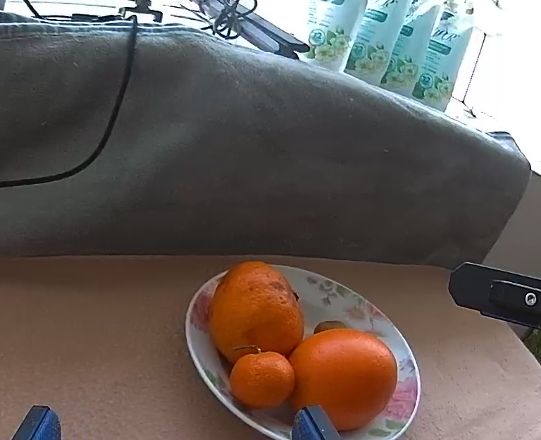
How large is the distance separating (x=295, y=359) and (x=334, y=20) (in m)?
0.428

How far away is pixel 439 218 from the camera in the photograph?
1.560 ft

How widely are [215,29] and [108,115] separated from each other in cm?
16.3

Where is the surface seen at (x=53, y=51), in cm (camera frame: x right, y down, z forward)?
(-13.4, -11.8, 24.5)

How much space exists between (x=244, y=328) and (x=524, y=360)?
1.247ft

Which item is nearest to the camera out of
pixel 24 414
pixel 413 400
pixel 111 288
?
pixel 24 414

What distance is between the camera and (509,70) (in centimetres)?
144.6

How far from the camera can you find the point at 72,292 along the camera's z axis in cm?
29.8

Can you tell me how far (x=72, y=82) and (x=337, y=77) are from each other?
0.211m

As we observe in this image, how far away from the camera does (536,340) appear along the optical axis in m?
0.760

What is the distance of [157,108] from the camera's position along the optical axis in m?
0.293

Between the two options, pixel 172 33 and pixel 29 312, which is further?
pixel 172 33

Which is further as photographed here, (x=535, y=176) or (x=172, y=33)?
(x=535, y=176)

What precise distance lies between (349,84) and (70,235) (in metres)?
0.258

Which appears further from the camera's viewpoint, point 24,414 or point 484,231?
point 484,231

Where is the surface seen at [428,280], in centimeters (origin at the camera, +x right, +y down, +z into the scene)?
(19.3, 6.4, 49.7)

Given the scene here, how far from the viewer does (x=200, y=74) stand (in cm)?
29.5

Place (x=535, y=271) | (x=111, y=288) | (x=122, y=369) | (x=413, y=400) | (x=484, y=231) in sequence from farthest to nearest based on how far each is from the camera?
(x=535, y=271) → (x=484, y=231) → (x=111, y=288) → (x=413, y=400) → (x=122, y=369)

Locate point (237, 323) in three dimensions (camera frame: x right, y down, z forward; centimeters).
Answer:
(-2.0, 6.2, 25.7)

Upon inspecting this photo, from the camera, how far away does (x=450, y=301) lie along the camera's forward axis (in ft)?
1.575

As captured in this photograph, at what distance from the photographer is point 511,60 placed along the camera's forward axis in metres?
1.425

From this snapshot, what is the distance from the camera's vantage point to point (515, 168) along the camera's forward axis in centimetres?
48.3

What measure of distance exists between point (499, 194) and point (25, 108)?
1.669 feet
